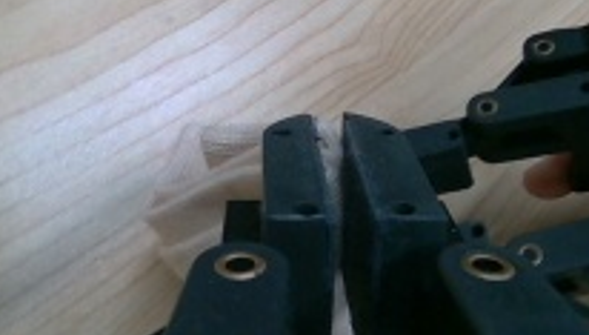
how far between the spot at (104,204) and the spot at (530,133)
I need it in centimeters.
about 10.8cm
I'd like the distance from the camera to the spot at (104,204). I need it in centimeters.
about 15.8cm
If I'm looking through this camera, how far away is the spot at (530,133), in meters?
about 0.156m
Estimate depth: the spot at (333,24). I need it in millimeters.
about 217mm
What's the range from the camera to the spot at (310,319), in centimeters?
about 8.0cm
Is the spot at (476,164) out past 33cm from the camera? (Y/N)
N
